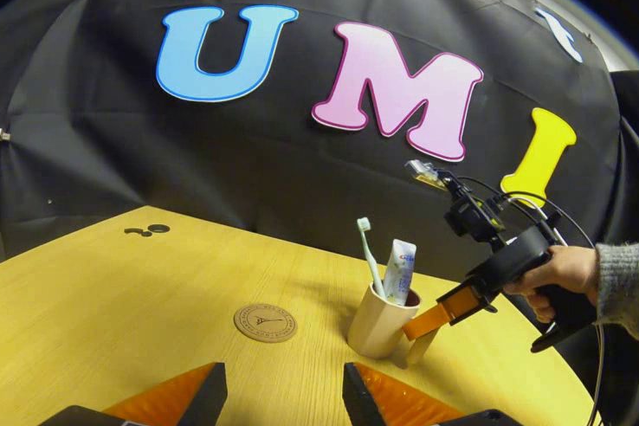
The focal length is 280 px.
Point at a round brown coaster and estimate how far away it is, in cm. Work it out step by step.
Location: (265, 322)
Endpoints: (234, 315), (295, 330)
Span in the image = sqrt((295 - 234)^2 + (330 - 315)^2) = 63 px
Actual span: about 9.2 cm
Distance from the camera = focal length * actual span / span in the image = 280 * 9.2 / 63 = 40.9 cm
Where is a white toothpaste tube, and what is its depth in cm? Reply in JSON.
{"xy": [402, 272], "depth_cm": 34.0}
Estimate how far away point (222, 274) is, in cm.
49.5
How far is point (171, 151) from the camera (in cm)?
62.5
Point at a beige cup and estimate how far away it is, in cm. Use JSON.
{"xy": [378, 327], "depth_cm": 32.9}
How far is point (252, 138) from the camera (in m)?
0.58
